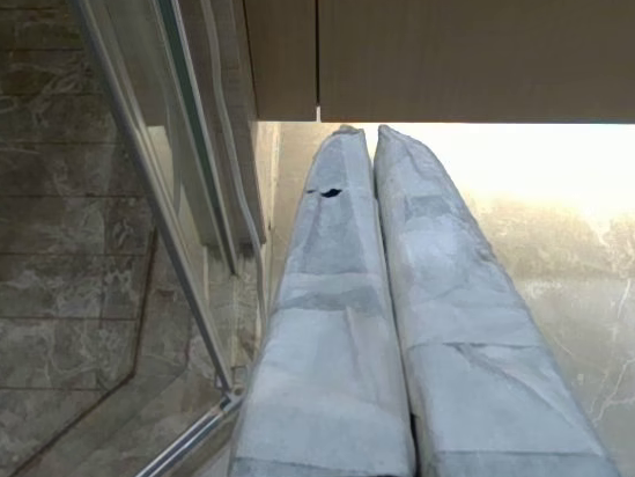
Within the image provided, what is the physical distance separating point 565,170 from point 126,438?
1.848ft

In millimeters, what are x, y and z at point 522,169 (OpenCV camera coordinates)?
(239, -82, 887)

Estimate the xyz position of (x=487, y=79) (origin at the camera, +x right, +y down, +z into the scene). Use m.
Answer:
(0.145, -0.137, 0.643)

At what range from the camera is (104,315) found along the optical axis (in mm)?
782

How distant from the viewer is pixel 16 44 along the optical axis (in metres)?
0.962

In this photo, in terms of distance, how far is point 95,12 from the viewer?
298 millimetres

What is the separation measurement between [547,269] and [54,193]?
553mm

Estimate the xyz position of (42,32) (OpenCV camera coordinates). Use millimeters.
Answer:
(-364, -271, 971)

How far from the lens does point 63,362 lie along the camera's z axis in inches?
29.77

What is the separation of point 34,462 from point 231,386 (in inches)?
8.65

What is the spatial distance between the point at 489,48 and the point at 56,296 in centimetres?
50.1

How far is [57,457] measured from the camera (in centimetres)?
71.3

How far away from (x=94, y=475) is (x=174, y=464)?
7.4cm

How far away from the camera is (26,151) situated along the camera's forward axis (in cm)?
88.0

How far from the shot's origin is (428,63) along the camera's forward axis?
625 mm

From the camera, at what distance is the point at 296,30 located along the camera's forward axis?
59.2 centimetres

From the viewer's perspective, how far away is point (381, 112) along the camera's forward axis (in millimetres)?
680
